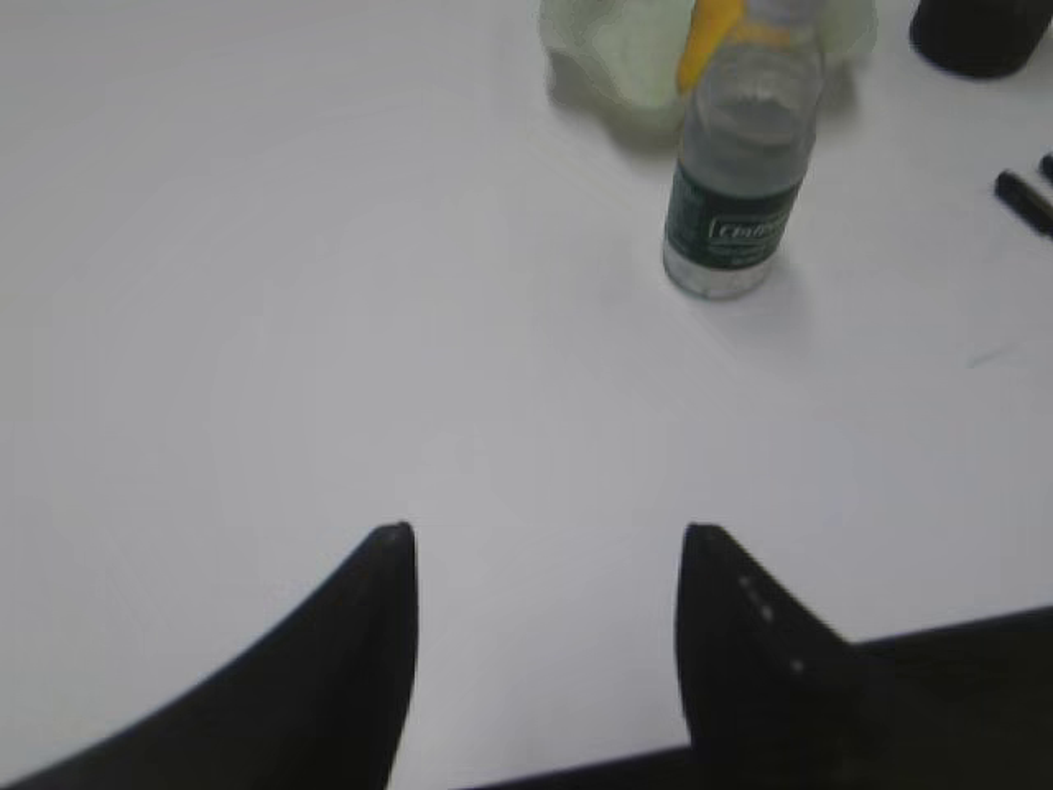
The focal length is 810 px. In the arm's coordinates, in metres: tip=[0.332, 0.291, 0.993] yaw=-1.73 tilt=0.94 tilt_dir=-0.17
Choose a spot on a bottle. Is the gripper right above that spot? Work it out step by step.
Bottle: pixel (747, 144)
Where the gripper would land: (521, 778)
Offset right in the image: about 0.092 m
Offset up in the image: about 0.234 m
Image right, in the arm's axes = (cos(yaw), sin(yaw)) = (cos(-1.73), sin(-1.73)) = (-0.159, -0.987)
Image up, in the arm's axes = (-sin(yaw), cos(yaw)) = (0.987, -0.159)
Move = offset right * image right + offset up * image up = 0.092 * (-0.159, -0.987) + 0.234 * (0.987, -0.159) = (0.216, -0.128) m
Goal = tip + move = (0.332, 0.291) + (0.216, -0.128) = (0.548, 0.163) m
Length of the move = sqrt(0.216^2 + (-0.128)^2) = 0.251 m
Lined up (within 0.02 m)? 0.251 >= 0.02, so no
